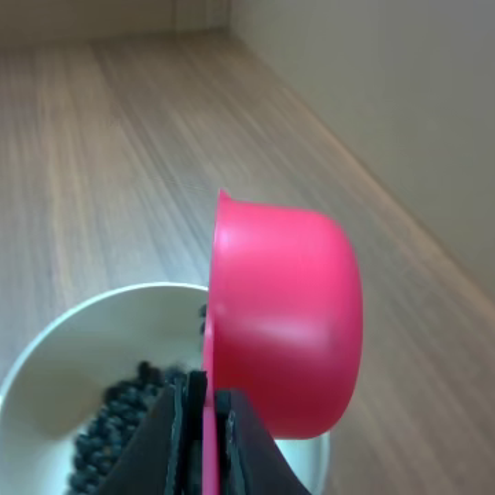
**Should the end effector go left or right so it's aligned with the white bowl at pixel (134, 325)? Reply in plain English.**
In this image, the white bowl at pixel (134, 325) sits on the gripper's left.

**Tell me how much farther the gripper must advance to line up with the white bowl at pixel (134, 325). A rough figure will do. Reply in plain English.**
The forward distance from the fingertips along the approach axis to the white bowl at pixel (134, 325) is 7 in.

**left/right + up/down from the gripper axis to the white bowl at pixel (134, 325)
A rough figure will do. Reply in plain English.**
The sideways and vertical offset from the gripper's axis to the white bowl at pixel (134, 325) is 2 in left and 4 in down.

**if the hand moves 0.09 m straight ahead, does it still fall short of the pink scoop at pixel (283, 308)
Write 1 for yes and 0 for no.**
0

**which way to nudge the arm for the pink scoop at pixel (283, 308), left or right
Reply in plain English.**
For alignment with the pink scoop at pixel (283, 308), the direction of travel is right.

